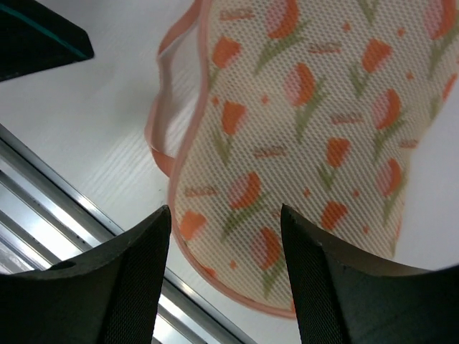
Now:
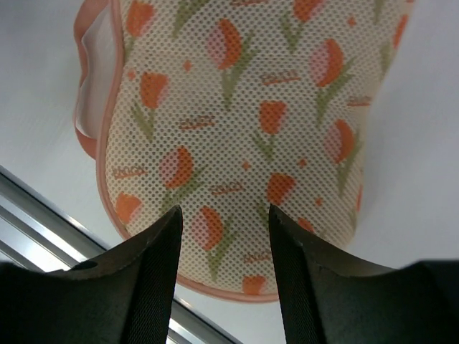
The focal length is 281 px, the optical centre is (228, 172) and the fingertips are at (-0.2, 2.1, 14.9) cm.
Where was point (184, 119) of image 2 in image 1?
[259, 147]
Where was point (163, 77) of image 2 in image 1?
[242, 107]
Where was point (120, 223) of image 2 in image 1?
[182, 239]
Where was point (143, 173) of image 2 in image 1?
[213, 194]
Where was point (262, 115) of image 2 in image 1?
[329, 150]
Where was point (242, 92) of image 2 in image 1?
[313, 128]
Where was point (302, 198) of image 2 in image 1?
[352, 225]
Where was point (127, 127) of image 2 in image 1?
[206, 150]
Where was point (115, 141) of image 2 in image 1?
[193, 162]
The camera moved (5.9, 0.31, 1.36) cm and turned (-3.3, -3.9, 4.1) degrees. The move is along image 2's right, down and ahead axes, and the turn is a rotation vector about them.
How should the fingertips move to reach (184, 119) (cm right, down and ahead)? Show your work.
Match in image 1: (259, 147)
Lens distortion: small
Corrected for the turn = (259, 147) rotated by (3.3, 3.9, -4.1) degrees = (276, 127)
Disparity in x = 276 - 184 = 92 px
Pixels from centre = 276 - 228 = 48 px
Depth = (focal length * move right - pixels from centre * move ahead) / disparity = (281 * 5.9 - 48 * 1.36) / 92 = (1657.9 - 65.28) / 92 = 1592.62 / 92 = 17.3 cm
Right of the camera = (x - centre x) * depth / focal length = (184 - 228) * 17.3 / 281 = -2.7 cm
Down from the camera = (y - centre y) * depth / focal length = (119 - 172) * 17.3 / 281 = -3.3 cm
Offset = (right, down, depth) - fingertips = (-2.7, -3.3, 17.3) - (-0.2, 2.1, 14.9) = (-2.5, -5.4, 2.4) cm
If I closed now, would that point be between the fingertips? no
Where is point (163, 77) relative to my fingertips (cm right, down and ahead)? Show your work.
Match in image 1: (242, 107)
Lens distortion: small
Corrected for the turn = (242, 107) rotated by (3.3, 3.9, -4.1) degrees = (256, 88)
Disparity in x = 256 - 163 = 93 px
Pixels from centre = 256 - 228 = 28 px
Depth = (focal length * move right - pixels from centre * move ahead) / disparity = (281 * 5.9 - 28 * 1.36) / 93 = (1657.9 - 38.08) / 93 = 1619.82 / 93 = 17.4 cm
Right of the camera = (x - centre x) * depth / focal length = (163 - 228) * 17.4 / 281 = -4.0 cm
Down from the camera = (y - centre y) * depth / focal length = (77 - 172) * 17.4 / 281 = -5.9 cm
Offset = (right, down, depth) - fingertips = (-4.0, -5.9, 17.4) - (-0.2, 2.1, 14.9) = (-3.8, -8.0, 2.5) cm
If I closed now, would that point be between the fingertips? no
